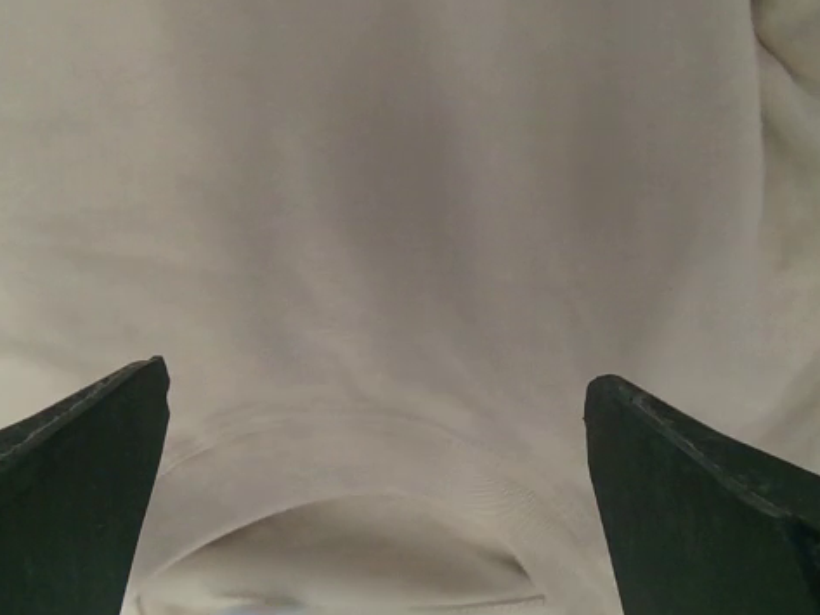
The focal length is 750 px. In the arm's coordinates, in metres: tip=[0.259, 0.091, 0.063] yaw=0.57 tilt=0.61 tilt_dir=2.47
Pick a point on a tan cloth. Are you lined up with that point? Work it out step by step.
Tan cloth: at (422, 153)
Spot straight below the gripper: (419, 308)
Error right in the image ~ 0.000 m
Error up in the image ~ 0.040 m
Image right, in the arm's axes = (cos(yaw), sin(yaw)) = (cos(0.57), sin(0.57)) = (0.842, 0.540)
Image up, in the arm's axes = (-sin(yaw), cos(yaw)) = (-0.540, 0.842)
Move = error right * image right + error up * image up = 0.000 * (0.842, 0.540) + 0.040 * (-0.540, 0.842) = (-0.022, 0.034) m
Target = tip + move = (0.259, 0.091) + (-0.022, 0.034) = (0.237, 0.125) m
Distance to move = sqrt((-0.022)**2 + 0.034**2) = 0.040 m
Lined up (within 0.02 m)? 0.040 >= 0.02, so no
